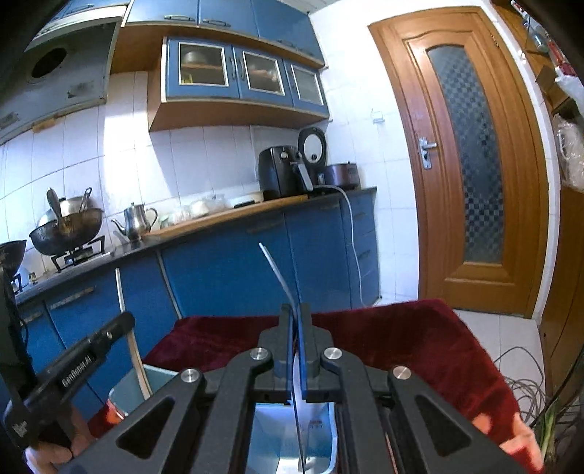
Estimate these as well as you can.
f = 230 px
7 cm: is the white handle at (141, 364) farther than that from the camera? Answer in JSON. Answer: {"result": true}
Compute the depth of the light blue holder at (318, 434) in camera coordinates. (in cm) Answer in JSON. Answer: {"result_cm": 13.5}
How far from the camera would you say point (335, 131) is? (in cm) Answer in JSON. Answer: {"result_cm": 134.3}
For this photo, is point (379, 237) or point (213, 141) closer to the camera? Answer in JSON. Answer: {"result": "point (213, 141)"}
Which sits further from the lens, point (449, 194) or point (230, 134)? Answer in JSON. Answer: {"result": "point (230, 134)"}
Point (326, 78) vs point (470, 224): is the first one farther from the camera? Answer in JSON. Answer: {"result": true}
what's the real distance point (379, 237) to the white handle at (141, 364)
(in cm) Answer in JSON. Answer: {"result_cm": 143.6}
